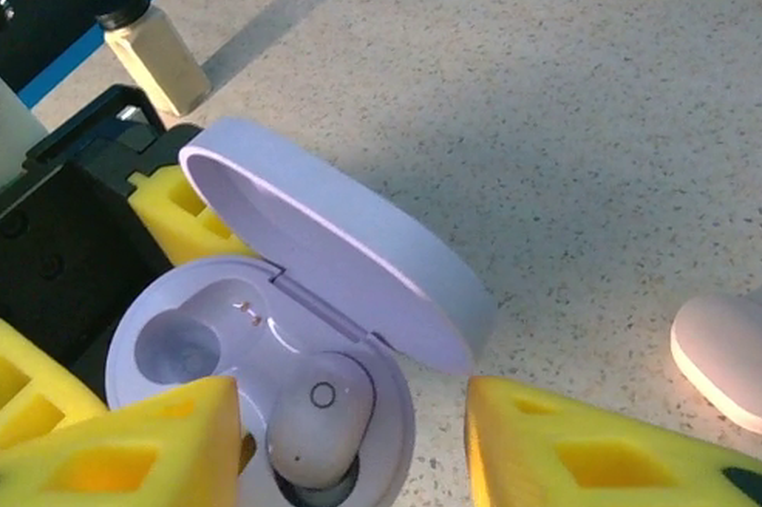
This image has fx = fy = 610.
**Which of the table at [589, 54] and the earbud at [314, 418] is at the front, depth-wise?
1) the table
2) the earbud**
2

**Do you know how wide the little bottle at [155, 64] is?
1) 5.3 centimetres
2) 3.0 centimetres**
1

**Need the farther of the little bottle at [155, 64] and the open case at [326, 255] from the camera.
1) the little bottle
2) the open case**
1

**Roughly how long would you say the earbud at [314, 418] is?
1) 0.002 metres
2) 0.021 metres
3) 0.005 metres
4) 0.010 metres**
2

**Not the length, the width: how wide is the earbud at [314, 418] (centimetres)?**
1.5 centimetres.

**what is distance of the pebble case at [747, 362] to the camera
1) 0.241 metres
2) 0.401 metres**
1

